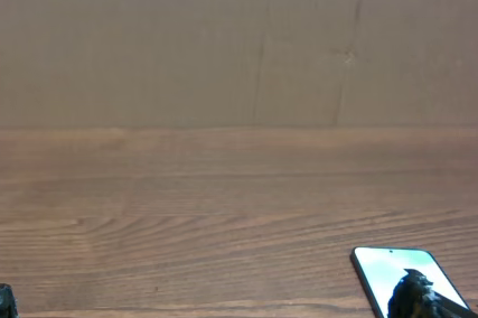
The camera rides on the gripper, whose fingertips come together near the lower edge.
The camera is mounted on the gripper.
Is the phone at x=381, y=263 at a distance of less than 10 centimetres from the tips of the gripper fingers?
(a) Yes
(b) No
b
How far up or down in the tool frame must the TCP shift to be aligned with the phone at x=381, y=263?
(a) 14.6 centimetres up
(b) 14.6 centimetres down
b
